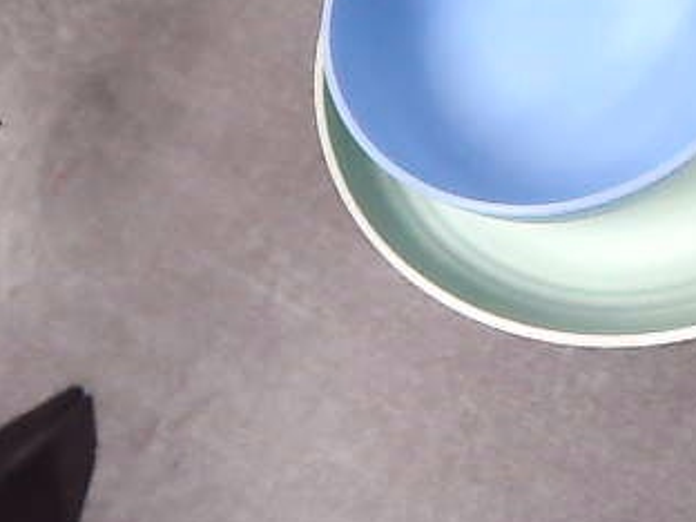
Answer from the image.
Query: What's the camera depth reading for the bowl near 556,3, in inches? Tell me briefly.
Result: 13.6 in.
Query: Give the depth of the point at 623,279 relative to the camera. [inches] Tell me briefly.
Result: I'd say 12.1 in.
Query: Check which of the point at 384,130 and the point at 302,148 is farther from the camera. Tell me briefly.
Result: It's the point at 302,148.
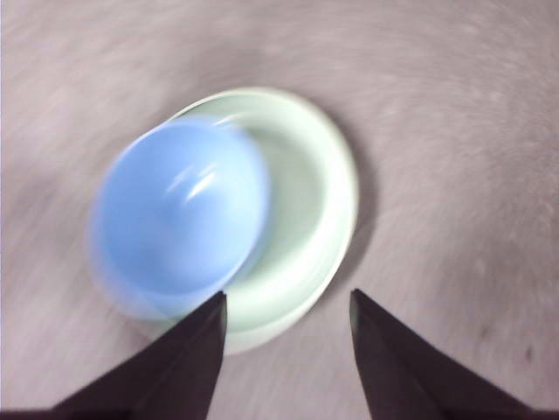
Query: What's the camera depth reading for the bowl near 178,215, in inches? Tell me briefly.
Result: 12.4 in.
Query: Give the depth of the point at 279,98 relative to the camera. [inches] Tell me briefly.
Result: I'd say 12.1 in.
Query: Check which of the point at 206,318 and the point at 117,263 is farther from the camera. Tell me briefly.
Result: It's the point at 117,263.
